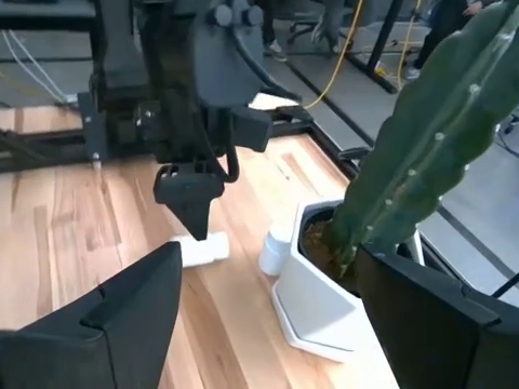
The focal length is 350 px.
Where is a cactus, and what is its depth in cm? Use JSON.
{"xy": [468, 90], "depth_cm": 21.2}
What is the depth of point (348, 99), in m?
2.788
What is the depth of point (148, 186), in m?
0.556
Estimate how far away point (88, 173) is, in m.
0.556
